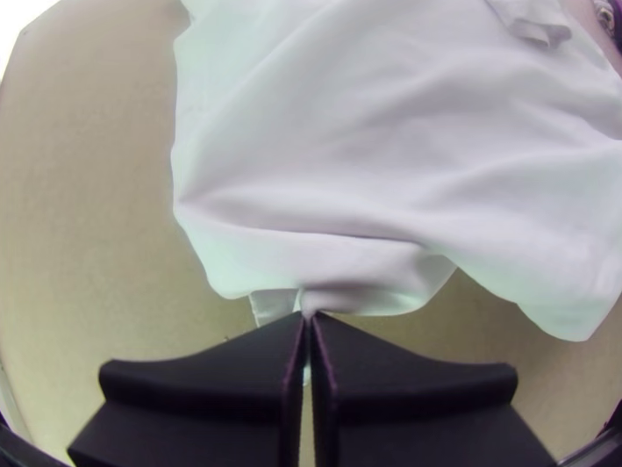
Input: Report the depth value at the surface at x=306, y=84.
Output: I'd say 188 millimeters.
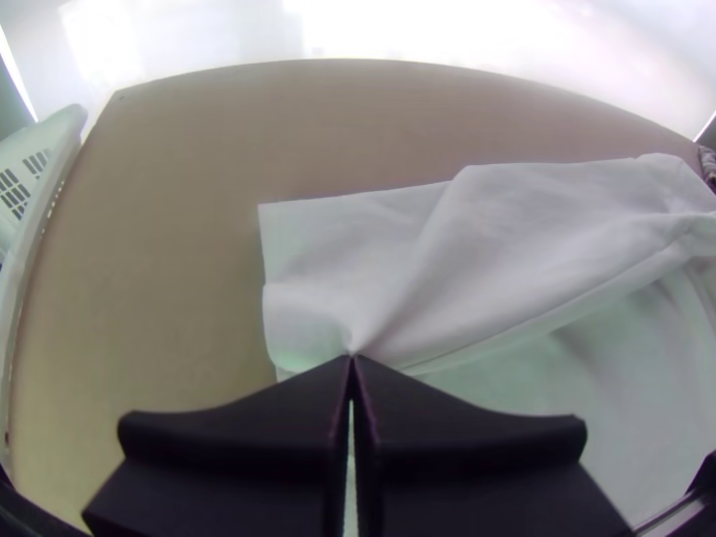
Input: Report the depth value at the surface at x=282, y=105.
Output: I'd say 309 millimeters.
